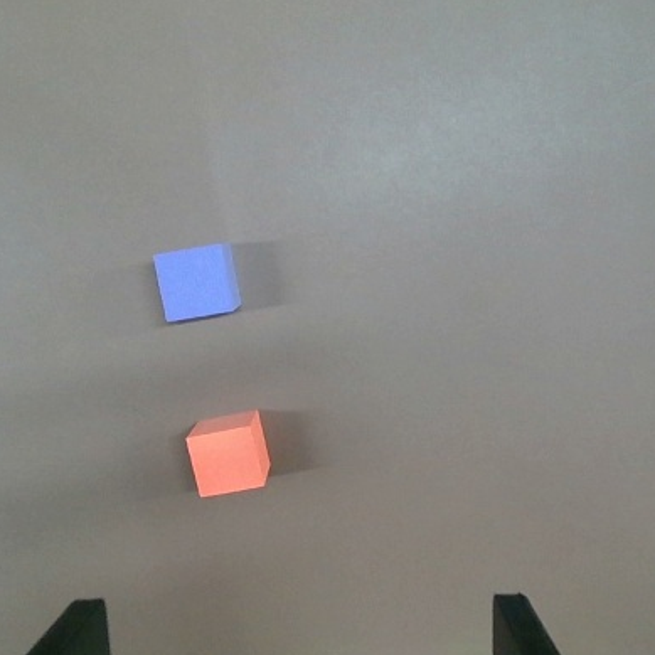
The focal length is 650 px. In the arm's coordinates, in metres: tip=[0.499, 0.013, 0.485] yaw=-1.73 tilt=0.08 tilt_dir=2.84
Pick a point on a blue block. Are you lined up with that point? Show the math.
Blue block: pixel (196, 278)
Where the gripper would land: (333, 336)
Error right in the picture ≈ -0.118 m
Error up in the picture ≈ 0.061 m
Picture right, in the arm's axes = (cos(yaw), sin(yaw)) = (cos(-1.73), sin(-1.73)) = (-0.159, -0.987)
Picture up, in the arm's axes = (-sin(yaw), cos(yaw)) = (0.987, -0.159)
Move = error right × picture right + error up × picture up = -0.118 × (-0.159, -0.987) + 0.061 × (0.987, -0.159) = (0.079, 0.107) m
Target = tip + move = (0.499, 0.013) + (0.079, 0.107) = (0.578, 0.120) m
Length of the move = √(0.079² + 0.107²) = 0.133 m
Lined up (within 0.02 m)? 0.133 ≥ 0.02, so no
